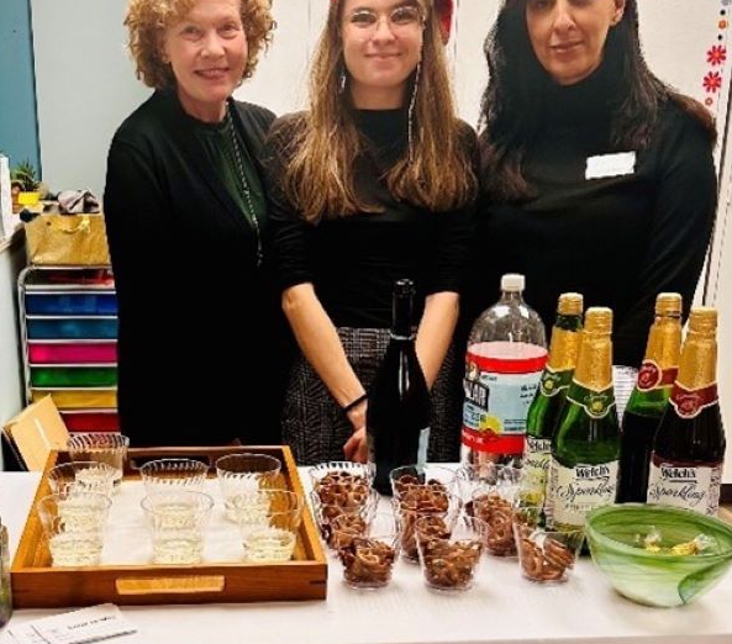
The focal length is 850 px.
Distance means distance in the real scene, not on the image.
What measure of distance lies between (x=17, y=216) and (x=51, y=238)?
12.6 inches

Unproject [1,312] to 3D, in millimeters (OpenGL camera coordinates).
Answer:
(-1092, 28, -2530)

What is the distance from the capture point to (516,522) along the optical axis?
105 centimetres

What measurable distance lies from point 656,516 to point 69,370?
2.19 metres

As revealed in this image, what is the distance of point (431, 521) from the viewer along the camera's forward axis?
3.43 ft

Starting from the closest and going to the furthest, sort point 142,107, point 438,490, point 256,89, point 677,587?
point 677,587, point 438,490, point 142,107, point 256,89

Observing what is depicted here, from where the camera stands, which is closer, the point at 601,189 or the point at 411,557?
the point at 411,557

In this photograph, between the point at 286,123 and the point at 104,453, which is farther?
the point at 286,123

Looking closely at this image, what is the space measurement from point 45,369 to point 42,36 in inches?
48.1

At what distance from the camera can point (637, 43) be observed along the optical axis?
192 cm

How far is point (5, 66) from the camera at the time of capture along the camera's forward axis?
303 centimetres

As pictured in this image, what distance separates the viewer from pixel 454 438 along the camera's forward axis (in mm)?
1868

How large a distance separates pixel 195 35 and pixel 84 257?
1.13 metres

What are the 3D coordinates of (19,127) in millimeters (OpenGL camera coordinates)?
(-1283, 719, -3079)

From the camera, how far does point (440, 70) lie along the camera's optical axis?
178 cm

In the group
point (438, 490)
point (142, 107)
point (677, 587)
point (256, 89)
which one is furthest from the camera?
point (256, 89)

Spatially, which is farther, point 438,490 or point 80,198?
point 80,198

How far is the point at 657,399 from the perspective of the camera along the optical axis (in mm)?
1078

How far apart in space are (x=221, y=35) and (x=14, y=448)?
4.76ft

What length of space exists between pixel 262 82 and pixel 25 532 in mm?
1884

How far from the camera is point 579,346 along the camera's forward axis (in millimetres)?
1063

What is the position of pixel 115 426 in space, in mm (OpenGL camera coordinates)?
(-842, -349, -2866)

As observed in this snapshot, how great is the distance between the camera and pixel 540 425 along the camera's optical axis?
1150mm
